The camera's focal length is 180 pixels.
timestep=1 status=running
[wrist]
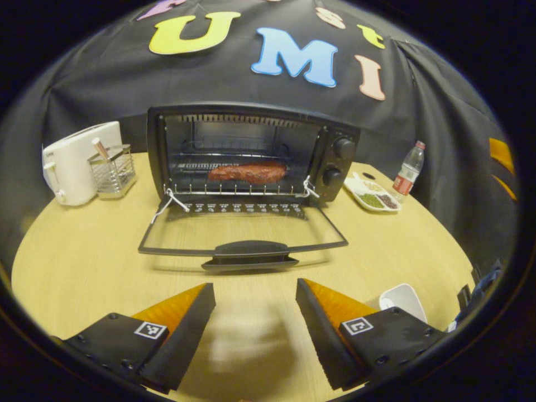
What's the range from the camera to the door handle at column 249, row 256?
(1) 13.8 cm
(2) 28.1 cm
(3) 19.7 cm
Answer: 3
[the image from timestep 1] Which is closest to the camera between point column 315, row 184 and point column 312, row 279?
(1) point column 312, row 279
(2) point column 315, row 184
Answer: 1
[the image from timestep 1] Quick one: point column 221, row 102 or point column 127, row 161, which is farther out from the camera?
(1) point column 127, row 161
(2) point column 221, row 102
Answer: 1
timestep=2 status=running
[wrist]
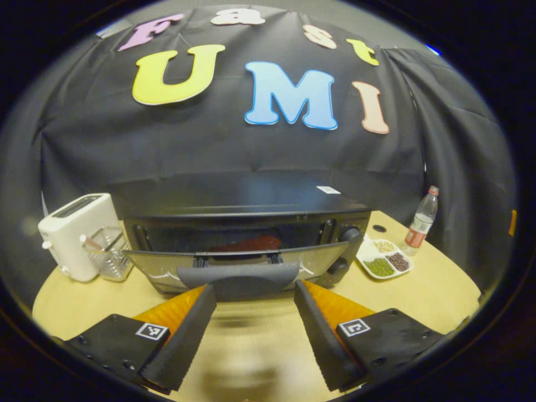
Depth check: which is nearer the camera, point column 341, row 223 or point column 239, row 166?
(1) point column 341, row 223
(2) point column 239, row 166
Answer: 1
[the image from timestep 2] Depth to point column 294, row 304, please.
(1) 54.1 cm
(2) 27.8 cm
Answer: 2
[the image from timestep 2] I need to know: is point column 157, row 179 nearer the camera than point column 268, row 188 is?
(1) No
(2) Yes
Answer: 1
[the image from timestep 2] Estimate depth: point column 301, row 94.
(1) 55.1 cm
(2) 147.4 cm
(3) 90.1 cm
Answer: 1
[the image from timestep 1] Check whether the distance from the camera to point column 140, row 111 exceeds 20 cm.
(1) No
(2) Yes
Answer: 2
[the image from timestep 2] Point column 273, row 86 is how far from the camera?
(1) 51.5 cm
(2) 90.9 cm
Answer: 1
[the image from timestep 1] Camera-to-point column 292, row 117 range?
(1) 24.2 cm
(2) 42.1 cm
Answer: 1
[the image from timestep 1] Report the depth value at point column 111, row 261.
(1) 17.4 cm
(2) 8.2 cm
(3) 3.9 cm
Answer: 1
